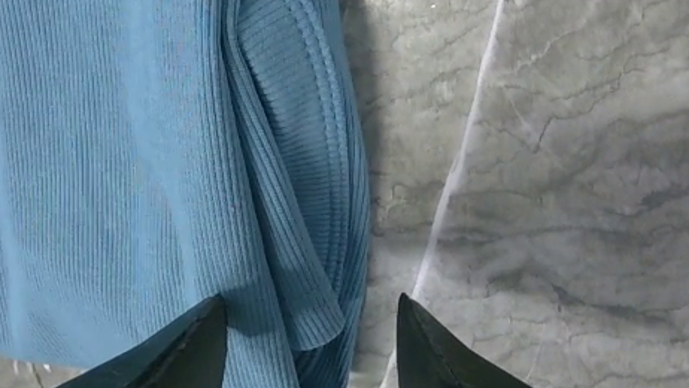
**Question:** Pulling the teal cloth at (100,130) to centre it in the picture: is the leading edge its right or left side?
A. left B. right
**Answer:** B. right

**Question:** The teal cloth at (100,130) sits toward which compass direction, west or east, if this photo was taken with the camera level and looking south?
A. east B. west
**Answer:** A. east

